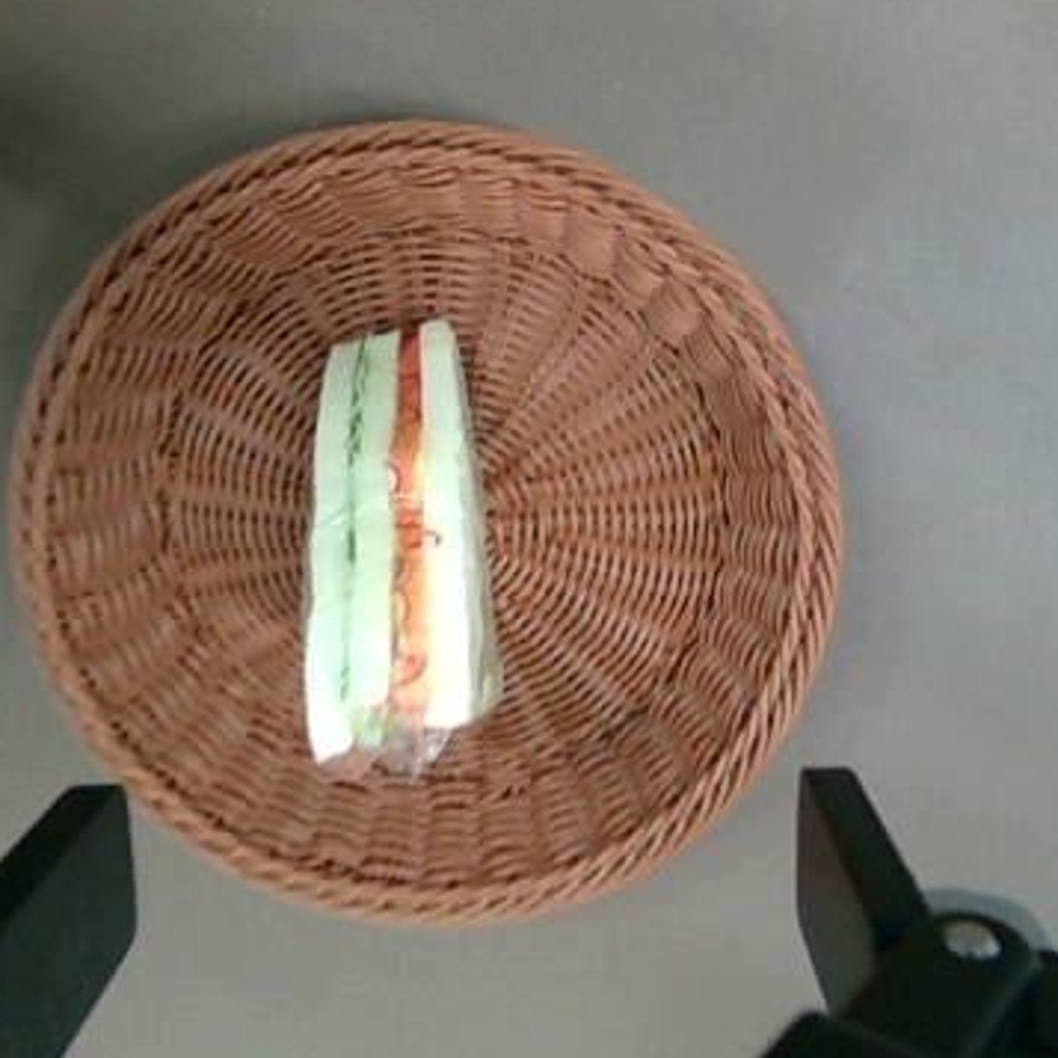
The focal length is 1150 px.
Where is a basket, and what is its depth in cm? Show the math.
Pixel: (647, 419)
Edges: (78, 291), (768, 751)
Apparent size = sqrt((768 - 78)^2 + (751 - 291)^2) = 829 px
Real size: about 29.2 cm
Distance from the camera = focal length * real size / apparent size = 1150 * 29.2 / 829 = 40.5 cm
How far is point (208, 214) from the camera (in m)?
0.385
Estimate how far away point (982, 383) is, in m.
0.454
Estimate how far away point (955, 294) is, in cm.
44.8
